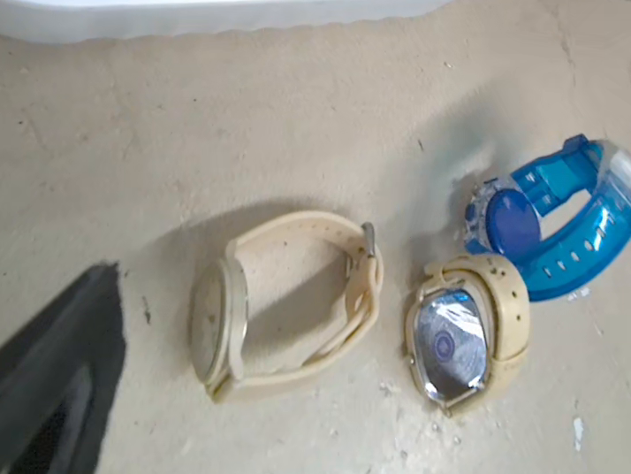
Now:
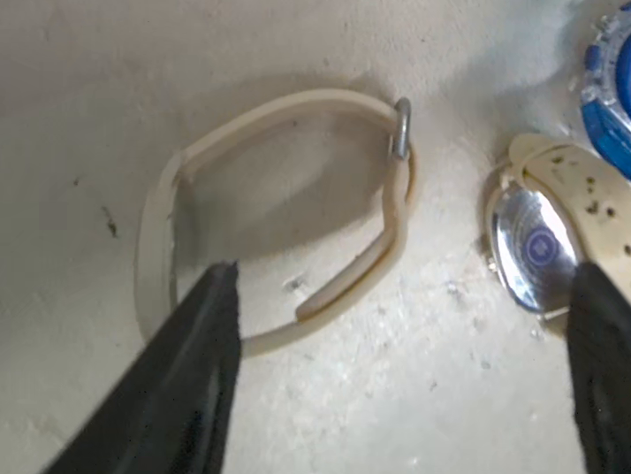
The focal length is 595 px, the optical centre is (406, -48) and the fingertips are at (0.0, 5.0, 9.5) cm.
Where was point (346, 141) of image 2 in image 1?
[317, 262]
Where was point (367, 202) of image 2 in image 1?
[330, 309]
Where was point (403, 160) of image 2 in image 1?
[373, 258]
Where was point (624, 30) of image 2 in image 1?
[488, 195]
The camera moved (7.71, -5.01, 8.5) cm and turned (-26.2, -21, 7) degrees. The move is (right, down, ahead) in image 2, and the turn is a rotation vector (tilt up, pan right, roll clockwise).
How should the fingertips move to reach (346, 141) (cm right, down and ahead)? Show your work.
Match in image 1: (317, 262)
Lens distortion: small
Without the rotation = (317, 262) rotated by (26.2, 21, -7) degrees = (558, -39)
Parallax in x = 558 − 346 = 212 px
Pixels from centre = 558 − 406 = 152 px
Depth = (focal length × move right − pixels from centre × move ahead) ÷ parallax = (595 × 7.71 − 152 × 8.5) ÷ 212 = (4587.45 − 1292) ÷ 212 = 3295.45 ÷ 212 = 15.5 cm
Right of the camera ≈ -1.6 cm
Down from the camera ≈ 4.7 cm
Offset = (right, down, depth) − fingertips = (-1.6, 4.7, 15.5) − (0.0, 5.0, 9.5) = (-1.6, -0.3, 6.0) cm
Between the fingers? no
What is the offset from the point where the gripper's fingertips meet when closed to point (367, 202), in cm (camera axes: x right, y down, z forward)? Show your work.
Match in image 1: (330, 309)
Lens distortion: small
Without the rotation = (330, 309) rotated by (26.2, 21, -7) degrees = (574, -2)
Parallax in x = 574 − 367 = 207 px
Pixels from centre = 574 − 406 = 168 px
Depth = (focal length × move right − pixels from centre × move ahead) ÷ parallax = (595 × 7.71 − 168 × 8.5) ÷ 207 = (4587.45 − 1428) ÷ 207 = 3159.45 ÷ 207 = 15.3 cm
Right of the camera ≈ -1.0 cm
Down from the camera ≈ 6.0 cm
Offset = (right, down, depth) − fingertips = (-1.0, 6.0, 15.3) − (0.0, 5.0, 9.5) = (-1.0, 1.0, 5.8) cm
Between the fingers? no
